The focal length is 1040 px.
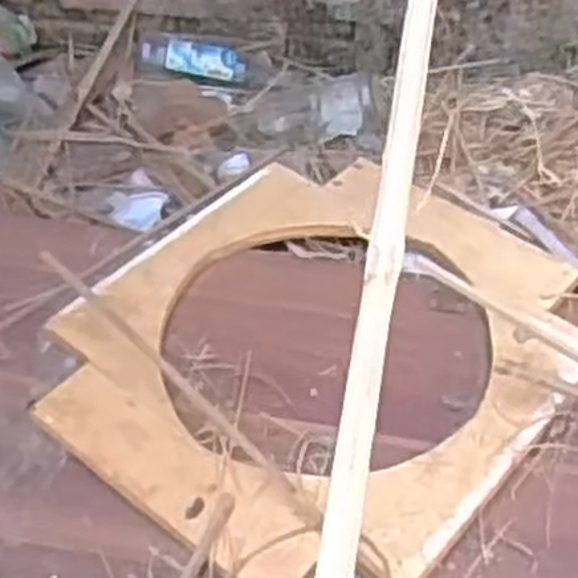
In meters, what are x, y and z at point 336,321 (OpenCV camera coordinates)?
(0.050, 0.034, 1.105)

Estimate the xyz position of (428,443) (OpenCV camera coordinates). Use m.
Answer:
(0.130, 0.143, 0.974)

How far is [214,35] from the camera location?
143.8cm

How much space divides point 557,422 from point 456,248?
0.244 meters

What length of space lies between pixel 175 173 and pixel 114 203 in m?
0.091

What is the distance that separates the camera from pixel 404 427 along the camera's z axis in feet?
3.353

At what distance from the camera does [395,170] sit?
443 mm

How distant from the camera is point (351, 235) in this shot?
1.174 m

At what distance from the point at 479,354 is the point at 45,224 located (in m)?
0.522

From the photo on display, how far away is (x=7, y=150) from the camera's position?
1.303m

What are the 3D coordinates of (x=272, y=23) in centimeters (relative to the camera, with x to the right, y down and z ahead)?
(-2.3, -36.6, 142.1)

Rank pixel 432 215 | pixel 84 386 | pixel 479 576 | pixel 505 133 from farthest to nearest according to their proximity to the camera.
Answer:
pixel 505 133 > pixel 432 215 > pixel 84 386 > pixel 479 576

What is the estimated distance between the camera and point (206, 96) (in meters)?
1.402

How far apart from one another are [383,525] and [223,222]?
16.30 inches

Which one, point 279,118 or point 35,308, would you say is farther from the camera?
point 279,118

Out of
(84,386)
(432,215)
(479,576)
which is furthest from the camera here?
(432,215)

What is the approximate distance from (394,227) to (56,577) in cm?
58.5

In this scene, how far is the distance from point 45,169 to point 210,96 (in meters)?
0.253

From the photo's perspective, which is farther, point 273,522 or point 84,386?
point 84,386

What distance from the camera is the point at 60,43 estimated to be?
4.848 feet

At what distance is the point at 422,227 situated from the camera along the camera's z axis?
3.815ft

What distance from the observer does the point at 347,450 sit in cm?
37.7

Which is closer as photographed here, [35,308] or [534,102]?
[35,308]
